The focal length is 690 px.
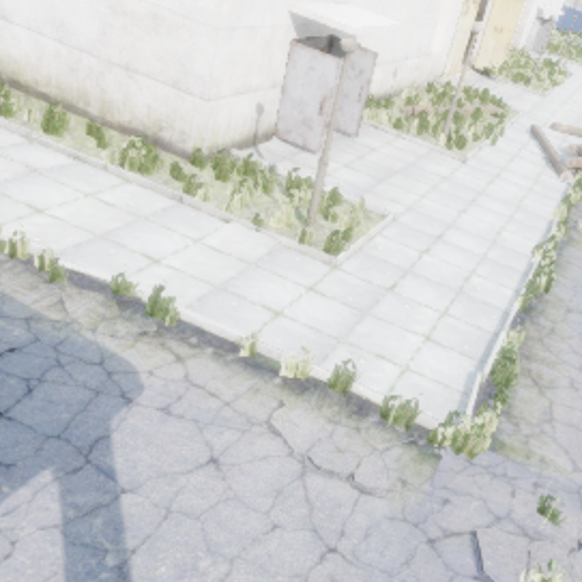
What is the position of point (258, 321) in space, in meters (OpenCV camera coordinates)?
(-0.37, 0.44, 9.91)

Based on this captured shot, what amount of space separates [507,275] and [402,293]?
9.26 feet

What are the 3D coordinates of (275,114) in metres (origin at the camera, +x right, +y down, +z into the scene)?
(-0.19, -4.02, 16.60)

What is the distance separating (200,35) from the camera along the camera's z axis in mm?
13457

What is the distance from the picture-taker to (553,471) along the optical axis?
318 inches

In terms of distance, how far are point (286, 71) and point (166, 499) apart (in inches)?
459

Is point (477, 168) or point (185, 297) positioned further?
point (477, 168)

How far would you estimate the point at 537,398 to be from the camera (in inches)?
372

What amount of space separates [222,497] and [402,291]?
5.63 m

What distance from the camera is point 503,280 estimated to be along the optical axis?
12791 millimetres

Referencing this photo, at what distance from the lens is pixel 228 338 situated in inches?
368

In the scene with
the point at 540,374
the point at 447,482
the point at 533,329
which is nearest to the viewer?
the point at 447,482

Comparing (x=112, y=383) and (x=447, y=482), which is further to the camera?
(x=112, y=383)

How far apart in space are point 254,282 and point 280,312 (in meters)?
0.85

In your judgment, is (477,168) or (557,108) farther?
(557,108)

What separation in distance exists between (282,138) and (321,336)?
8.16 metres

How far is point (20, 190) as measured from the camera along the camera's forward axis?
11962 mm

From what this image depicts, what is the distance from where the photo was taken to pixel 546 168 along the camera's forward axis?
67.8ft

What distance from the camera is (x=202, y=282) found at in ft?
34.6

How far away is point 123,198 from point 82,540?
7.18 metres

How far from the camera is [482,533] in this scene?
22.6 feet

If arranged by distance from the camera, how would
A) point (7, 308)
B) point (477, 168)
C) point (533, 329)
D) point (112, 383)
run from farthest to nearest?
1. point (477, 168)
2. point (533, 329)
3. point (7, 308)
4. point (112, 383)

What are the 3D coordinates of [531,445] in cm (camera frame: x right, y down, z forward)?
(314, 203, 846)
